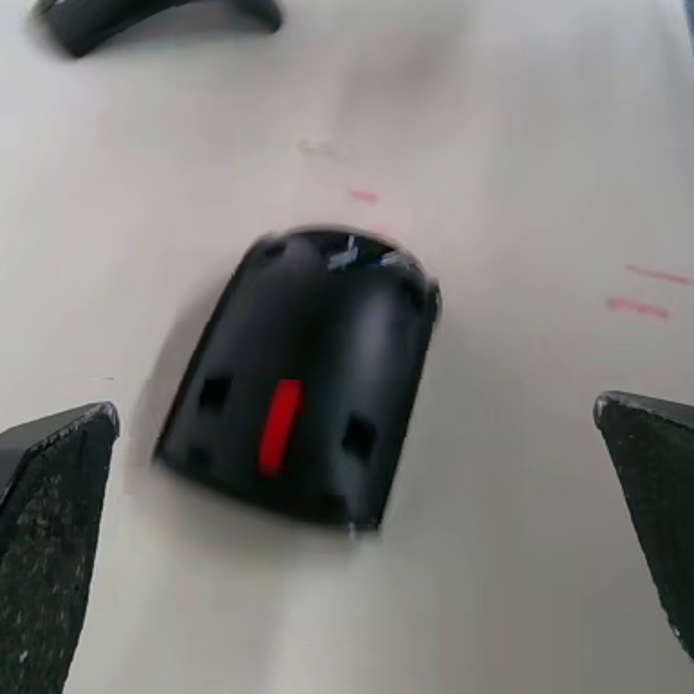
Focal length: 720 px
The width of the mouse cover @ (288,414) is 0.06 m.
